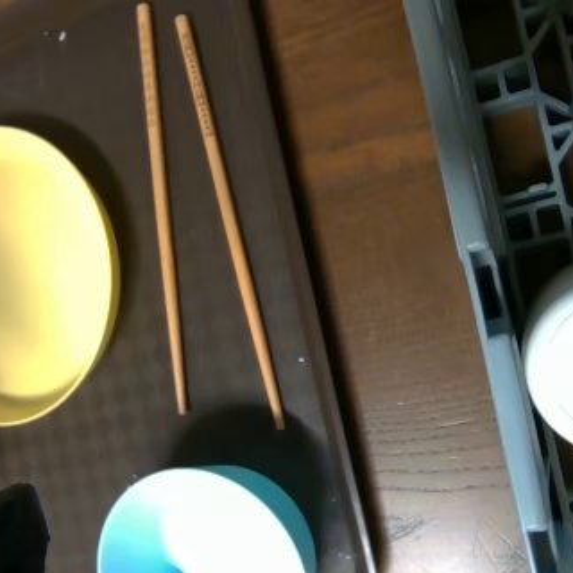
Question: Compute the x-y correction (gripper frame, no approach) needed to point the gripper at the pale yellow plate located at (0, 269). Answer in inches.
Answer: Left: 8.2 in / down: 2.2 in

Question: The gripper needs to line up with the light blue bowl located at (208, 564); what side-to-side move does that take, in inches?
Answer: Left: 2.6 in

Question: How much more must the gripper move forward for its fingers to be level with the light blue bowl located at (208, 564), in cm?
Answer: 17.7 cm

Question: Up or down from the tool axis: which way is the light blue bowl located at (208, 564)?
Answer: Down

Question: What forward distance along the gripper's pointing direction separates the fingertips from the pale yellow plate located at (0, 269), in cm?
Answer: 28.1 cm

